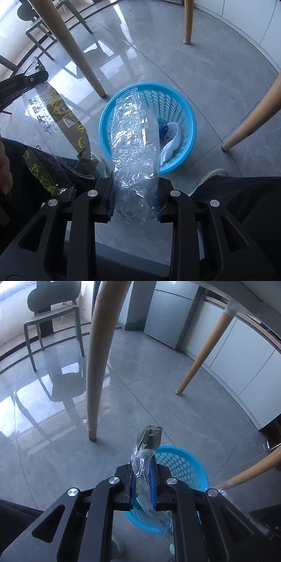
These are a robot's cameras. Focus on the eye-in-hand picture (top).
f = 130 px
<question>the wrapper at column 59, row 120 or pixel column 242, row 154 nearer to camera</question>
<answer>The wrapper at column 59, row 120 sits closer.</answer>
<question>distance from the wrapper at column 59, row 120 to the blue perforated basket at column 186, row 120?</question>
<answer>I get 0.320 metres.</answer>
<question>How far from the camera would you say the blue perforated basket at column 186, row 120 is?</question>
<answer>Around 0.362 metres.</answer>
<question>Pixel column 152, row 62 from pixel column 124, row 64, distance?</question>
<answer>It's about 0.162 metres.</answer>
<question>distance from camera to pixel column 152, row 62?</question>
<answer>Roughly 0.652 metres from the viewpoint.</answer>
